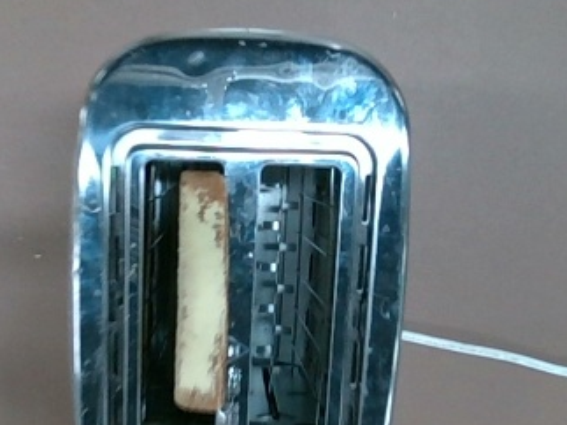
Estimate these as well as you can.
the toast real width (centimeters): 2
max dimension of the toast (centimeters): 10
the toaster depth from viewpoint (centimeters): 31
